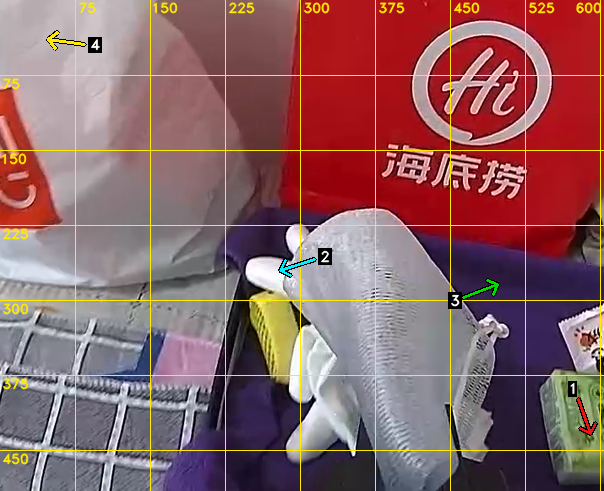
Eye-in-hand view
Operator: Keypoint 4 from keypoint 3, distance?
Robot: about 329 millimeters
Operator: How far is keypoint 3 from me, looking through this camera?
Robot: about 363 millimeters
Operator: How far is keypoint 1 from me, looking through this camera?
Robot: about 260 millimeters
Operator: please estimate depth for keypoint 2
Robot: about 300 millimeters
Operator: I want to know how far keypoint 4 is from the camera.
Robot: about 200 millimeters
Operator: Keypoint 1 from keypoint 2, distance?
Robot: about 211 millimeters
